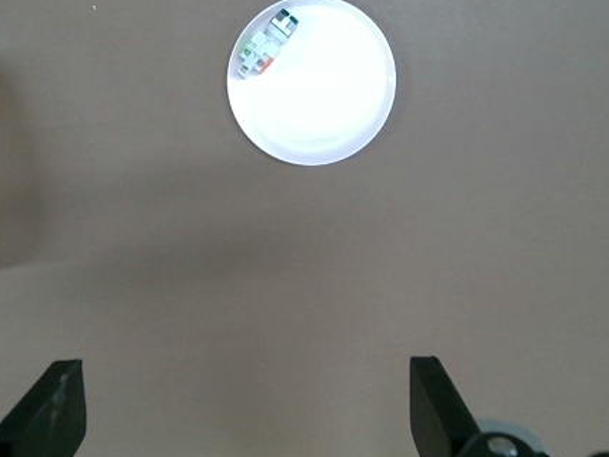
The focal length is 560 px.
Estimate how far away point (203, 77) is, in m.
0.627
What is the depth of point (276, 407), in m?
0.688
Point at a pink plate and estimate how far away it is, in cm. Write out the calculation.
Position in the image: (322, 109)
Opposite edges: (226, 81), (395, 81)
Size in the image = 395 - 226 = 169 px
Physical size ≈ 18.5 cm
Depth = focal length · physical size / size in the image = 560 · 18.5 / 169 = 61.3 cm
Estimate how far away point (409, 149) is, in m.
0.628
